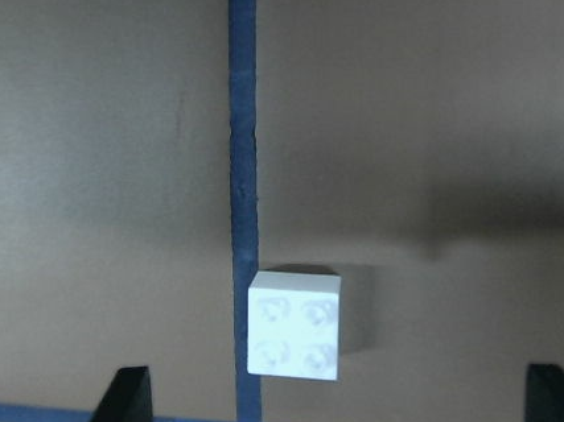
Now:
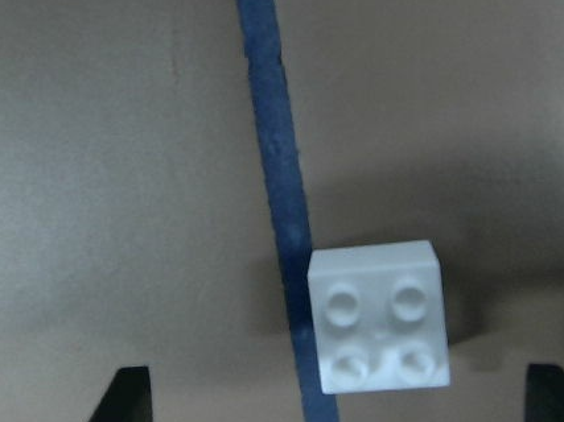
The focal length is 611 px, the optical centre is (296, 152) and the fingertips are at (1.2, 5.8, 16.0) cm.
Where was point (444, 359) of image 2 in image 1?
[334, 361]
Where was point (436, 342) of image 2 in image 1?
[330, 349]
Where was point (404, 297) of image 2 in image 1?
[311, 312]
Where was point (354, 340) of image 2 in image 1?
[276, 339]
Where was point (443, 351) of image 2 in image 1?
[334, 356]
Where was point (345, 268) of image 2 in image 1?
[277, 287]
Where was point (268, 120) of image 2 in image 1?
[239, 173]
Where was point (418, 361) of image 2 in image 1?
[316, 360]
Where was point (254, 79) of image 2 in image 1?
[233, 144]
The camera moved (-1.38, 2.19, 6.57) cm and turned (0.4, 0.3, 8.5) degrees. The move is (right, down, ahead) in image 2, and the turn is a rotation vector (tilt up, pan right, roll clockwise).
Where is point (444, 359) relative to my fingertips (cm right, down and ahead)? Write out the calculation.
Match in image 1: (334, 361)
Lens distortion: small
Corrected for the turn = (334, 361) rotated by (-0.4, -0.3, -8.5) degrees = (362, 358)
Parallax in x = 362 - 444 = -82 px
Pixels from centre = 362 - 296 = 66 px
Depth = (focal length * move right - pixels from centre * move ahead) / parallax = (611 * (-1.38) - 66 * 6.57) / (-82) = (-843.18 - 433.62) / (-82) = -1276.8 / (-82) = 15.6 cm
Right of the camera = (x - centre x) * depth / focal length = (444 - 296) * 15.6 / 611 = 3.8 cm
Down from the camera = (y - centre y) * depth / focal length = (359 - 152) * 15.6 / 611 = 5.3 cm
From the fingertips = (right, down, depth) - fingertips = (3.8, 5.3, 15.6) - (1.2, 5.8, 16.0) = (2.6, -0.5, -0.4) cm
Between the fingers? maybe
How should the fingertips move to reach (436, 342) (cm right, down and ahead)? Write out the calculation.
Match in image 1: (330, 349)
Lens distortion: small
Corrected for the turn = (330, 349) rotated by (-0.4, -0.3, -8.5) degrees = (356, 347)
Parallax in x = 356 - 436 = -80 px
Pixels from centre = 356 - 296 = 60 px
Depth = (focal length * move right - pixels from centre * move ahead) / parallax = (611 * (-1.38) - 60 * 6.57) / (-80) = (-843.18 - 394.2) / (-80) = -1237.38 / (-80) = 15.5 cm
Right of the camera = (x - centre x) * depth / focal length = (436 - 296) * 15.5 / 611 = 3.6 cm
Down from the camera = (y - centre y) * depth / focal length = (342 - 152) * 15.5 / 611 = 4.8 cm
From the fingertips = (right, down, depth) - fingertips = (3.6, 4.8, 15.5) - (1.2, 5.8, 16.0) = (2.4, -1.0, -0.5) cm
Between the fingers? maybe
